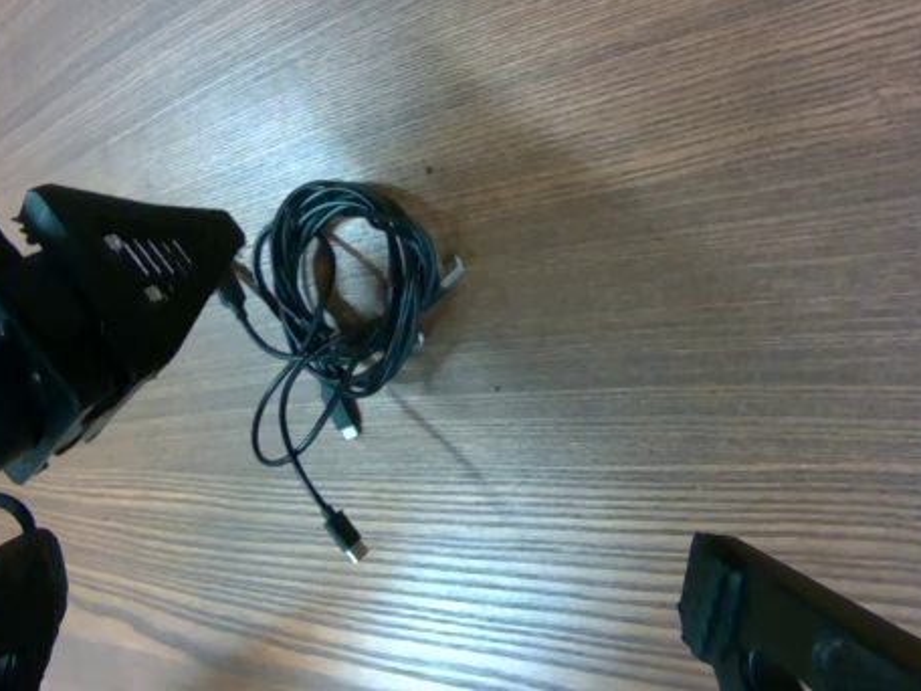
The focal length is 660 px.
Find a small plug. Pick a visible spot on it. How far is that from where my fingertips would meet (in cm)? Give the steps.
Where the fingertips would meet: at (383, 566), depth ≈ 9.5 cm
Small plug: at (340, 526), depth ≈ 36.6 cm
Forward = object depth - fingertip depth = 36.6 - 9.5 = 27.1 cm
Right of the fingertips ≈ -2.5 cm
Down from the fingertips ≈ 7.7 cm
Total distance = √(forward² + right² + down²) = √(27.1² + (-2.5)² + 7.7²) = 28.3 cm
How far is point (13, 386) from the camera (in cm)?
19.3
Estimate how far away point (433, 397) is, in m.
0.331
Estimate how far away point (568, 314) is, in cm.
28.8
